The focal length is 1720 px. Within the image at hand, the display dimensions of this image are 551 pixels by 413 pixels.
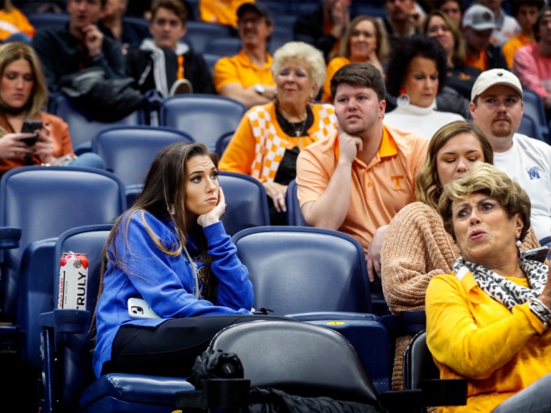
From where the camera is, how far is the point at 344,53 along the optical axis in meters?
11.2

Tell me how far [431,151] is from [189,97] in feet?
13.8

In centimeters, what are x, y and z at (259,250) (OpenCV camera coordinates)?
(-6, 16, 618)

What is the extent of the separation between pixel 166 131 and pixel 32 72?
823 mm

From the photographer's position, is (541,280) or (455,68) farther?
(455,68)

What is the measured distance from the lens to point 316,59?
350 inches

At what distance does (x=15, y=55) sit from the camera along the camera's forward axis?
8.45 metres

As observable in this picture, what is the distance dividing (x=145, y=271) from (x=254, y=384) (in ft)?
3.94

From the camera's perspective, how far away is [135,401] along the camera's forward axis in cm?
462

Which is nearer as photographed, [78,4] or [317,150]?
[317,150]

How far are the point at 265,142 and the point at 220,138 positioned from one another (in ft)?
2.69

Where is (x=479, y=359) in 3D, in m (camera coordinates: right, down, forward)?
(0.50, 0.37, 4.21)

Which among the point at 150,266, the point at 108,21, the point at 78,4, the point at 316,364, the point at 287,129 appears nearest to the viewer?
the point at 316,364

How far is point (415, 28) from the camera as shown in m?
13.9

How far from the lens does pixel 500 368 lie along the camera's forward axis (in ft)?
14.3

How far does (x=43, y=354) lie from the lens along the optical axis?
5.33 m

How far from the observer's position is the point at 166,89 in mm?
10899

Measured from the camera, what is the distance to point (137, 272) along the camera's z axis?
17.1 ft

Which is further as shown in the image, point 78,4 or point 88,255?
point 78,4

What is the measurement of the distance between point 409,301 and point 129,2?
1043 cm

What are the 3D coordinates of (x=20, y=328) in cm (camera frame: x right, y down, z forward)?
(-93, 45, 630)

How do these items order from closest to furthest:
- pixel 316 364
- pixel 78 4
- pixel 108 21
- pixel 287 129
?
pixel 316 364, pixel 287 129, pixel 78 4, pixel 108 21

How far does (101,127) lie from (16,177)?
113 inches
